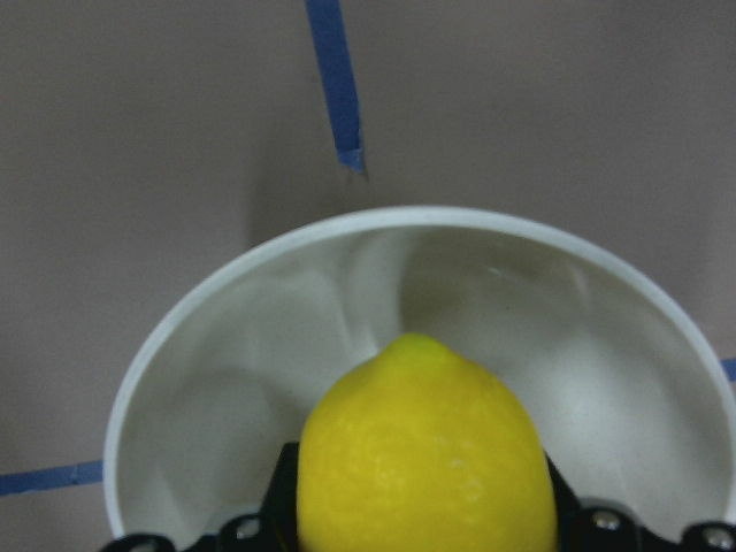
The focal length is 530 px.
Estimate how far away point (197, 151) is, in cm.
17.3
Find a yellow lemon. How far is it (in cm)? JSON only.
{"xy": [422, 454], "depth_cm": 11.5}
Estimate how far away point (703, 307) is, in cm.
18.4
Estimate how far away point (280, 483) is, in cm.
12.6
